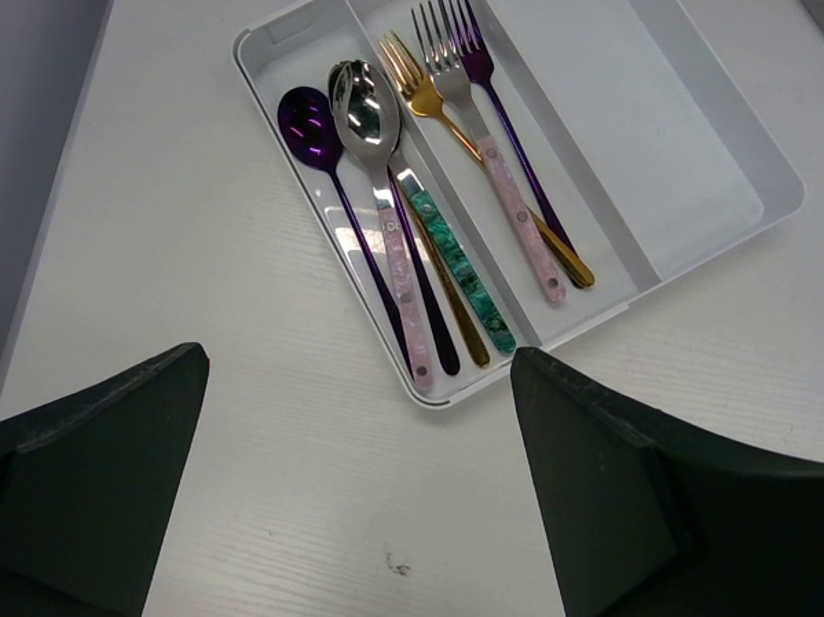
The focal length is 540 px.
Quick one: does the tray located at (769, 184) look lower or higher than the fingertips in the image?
Higher
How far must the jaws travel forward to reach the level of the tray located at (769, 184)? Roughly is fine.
19 cm
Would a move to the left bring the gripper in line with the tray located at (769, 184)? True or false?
False
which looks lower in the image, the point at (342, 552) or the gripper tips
The point at (342, 552)
